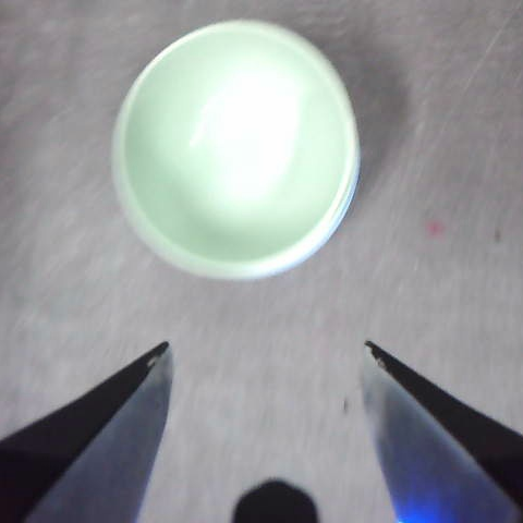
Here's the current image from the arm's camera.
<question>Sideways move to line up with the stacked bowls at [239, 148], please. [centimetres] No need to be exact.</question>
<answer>2 centimetres to the left.</answer>
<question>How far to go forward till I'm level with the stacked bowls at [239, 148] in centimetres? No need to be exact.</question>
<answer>Roughly 22 centimetres.</answer>
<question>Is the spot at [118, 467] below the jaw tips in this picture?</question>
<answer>Yes.</answer>
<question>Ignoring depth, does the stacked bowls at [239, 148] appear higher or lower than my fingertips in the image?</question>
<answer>Higher.</answer>
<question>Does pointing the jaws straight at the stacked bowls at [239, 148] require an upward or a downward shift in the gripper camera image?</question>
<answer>Up.</answer>
